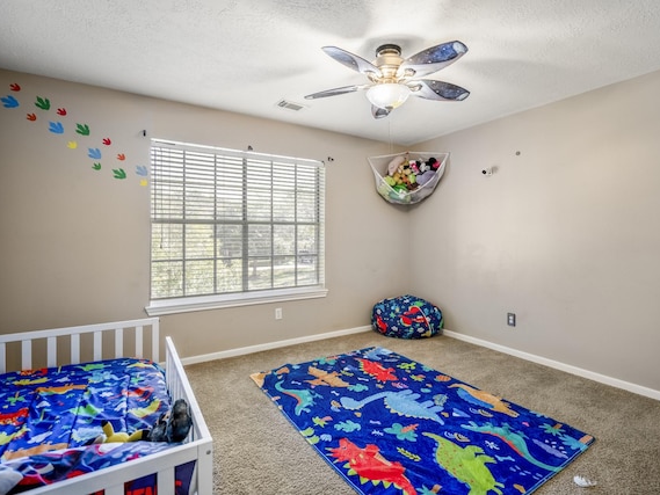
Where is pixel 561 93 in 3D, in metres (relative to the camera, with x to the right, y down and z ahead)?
(1.99, -1.32, 2.91)

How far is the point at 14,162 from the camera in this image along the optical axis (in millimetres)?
2650

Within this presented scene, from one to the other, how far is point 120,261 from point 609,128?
4.19 meters

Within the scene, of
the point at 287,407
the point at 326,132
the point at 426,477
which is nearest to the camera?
the point at 426,477

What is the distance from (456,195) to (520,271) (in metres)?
1.14

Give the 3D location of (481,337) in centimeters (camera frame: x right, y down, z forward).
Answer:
(168, 100, 378)

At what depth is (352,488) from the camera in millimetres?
1662

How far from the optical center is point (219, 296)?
3.52 metres

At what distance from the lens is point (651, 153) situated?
2518mm

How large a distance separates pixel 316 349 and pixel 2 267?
2640 mm

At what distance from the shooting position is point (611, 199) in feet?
8.98

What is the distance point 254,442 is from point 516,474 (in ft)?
4.65

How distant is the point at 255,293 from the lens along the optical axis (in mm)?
3681

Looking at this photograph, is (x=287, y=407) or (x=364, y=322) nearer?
(x=287, y=407)

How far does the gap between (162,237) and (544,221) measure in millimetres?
3537

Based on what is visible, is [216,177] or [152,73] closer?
[152,73]

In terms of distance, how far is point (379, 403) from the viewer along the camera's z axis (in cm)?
247

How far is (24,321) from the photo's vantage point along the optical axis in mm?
2702

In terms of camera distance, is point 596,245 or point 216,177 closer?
point 596,245

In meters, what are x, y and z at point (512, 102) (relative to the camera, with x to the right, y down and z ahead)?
(1.68, -1.33, 3.14)

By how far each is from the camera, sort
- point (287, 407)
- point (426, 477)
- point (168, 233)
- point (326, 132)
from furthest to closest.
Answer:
point (326, 132) → point (168, 233) → point (287, 407) → point (426, 477)

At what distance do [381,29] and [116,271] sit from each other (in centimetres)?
274

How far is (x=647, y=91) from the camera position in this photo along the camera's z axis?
2.53 meters
